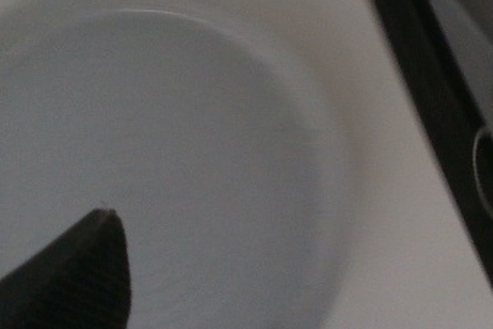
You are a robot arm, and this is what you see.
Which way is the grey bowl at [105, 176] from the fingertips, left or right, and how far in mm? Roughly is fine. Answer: 84 millimeters to the left
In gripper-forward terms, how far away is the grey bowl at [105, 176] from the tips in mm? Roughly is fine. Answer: 151 millimeters
